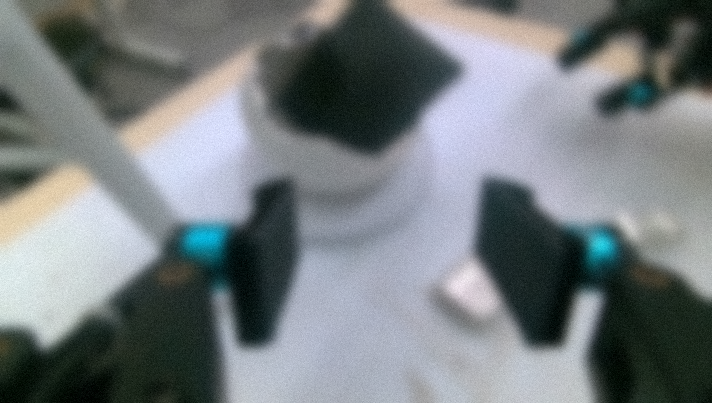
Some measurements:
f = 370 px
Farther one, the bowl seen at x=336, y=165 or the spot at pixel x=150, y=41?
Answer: The spot at pixel x=150, y=41
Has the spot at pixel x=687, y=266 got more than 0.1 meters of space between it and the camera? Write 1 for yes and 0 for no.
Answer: 1
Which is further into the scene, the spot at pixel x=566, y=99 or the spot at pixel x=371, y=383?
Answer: The spot at pixel x=566, y=99
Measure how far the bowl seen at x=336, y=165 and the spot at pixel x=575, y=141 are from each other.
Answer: 0.247 meters
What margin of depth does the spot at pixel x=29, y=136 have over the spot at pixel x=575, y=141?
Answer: 1.021 meters
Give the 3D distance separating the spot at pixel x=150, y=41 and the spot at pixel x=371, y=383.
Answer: 2.135 meters
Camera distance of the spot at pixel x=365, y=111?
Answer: 0.247 meters
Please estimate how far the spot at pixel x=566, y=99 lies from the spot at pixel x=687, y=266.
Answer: 0.198 meters
